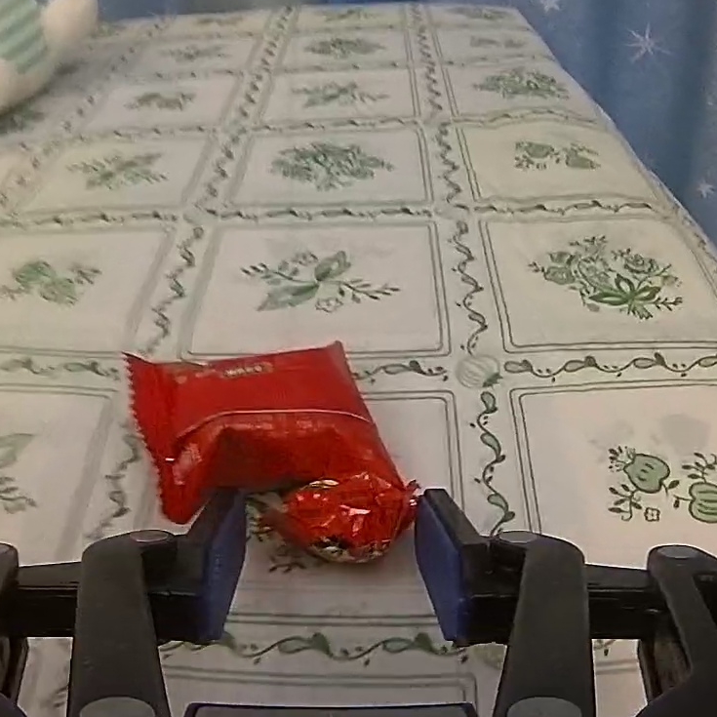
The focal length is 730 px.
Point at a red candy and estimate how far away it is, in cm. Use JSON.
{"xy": [285, 423], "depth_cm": 17.5}
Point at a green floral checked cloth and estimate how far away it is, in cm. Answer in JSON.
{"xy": [399, 181], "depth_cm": 30.3}
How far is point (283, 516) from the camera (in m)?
0.167
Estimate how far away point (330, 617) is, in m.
0.160
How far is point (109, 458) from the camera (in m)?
0.198
